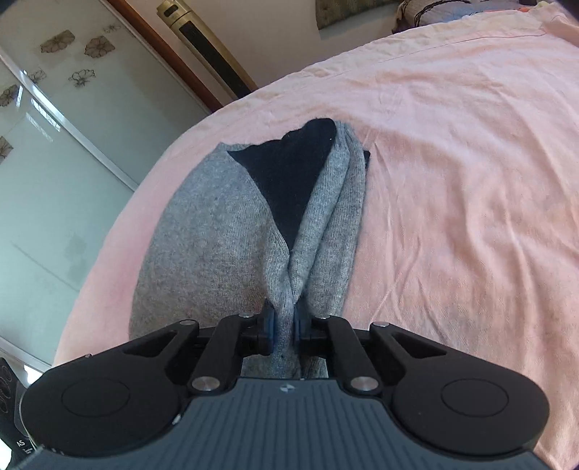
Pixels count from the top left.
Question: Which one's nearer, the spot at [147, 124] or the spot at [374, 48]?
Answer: spot at [374, 48]

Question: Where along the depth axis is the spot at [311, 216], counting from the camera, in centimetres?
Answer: 14.8

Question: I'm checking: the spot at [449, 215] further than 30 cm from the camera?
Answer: No.

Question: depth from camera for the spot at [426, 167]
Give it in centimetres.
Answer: 16.6

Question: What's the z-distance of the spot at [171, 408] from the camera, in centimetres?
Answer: 4.5

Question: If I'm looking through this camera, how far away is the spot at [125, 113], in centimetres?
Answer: 92.7

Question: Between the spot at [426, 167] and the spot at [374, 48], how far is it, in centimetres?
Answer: 35.9

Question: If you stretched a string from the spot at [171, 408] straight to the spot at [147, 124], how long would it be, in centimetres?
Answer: 129.0

